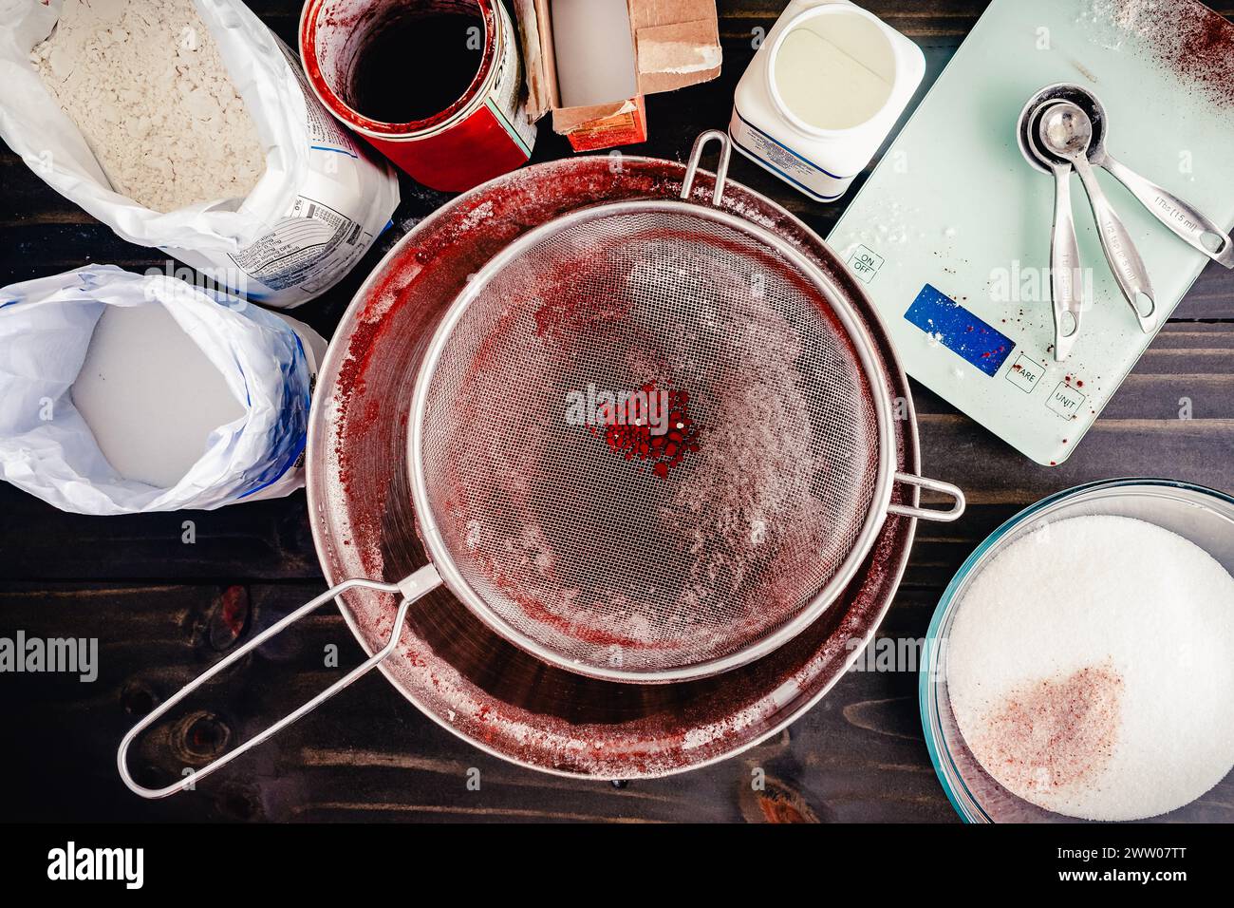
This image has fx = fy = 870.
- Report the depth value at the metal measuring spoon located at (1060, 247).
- Maybe 42.7 cm.
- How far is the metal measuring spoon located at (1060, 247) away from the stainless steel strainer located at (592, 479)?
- ~25.5 cm
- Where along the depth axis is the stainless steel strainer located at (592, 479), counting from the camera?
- Approximately 40.7 cm.
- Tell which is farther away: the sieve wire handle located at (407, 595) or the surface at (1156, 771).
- The surface at (1156, 771), I'd say.
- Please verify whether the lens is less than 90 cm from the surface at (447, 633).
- Yes.
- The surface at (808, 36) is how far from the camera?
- The surface at (808, 36) sits about 40.4 cm away.
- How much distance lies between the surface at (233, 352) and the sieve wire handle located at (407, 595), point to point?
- Close to 12.7 cm.
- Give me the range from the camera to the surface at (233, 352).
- 36.9 cm or so.
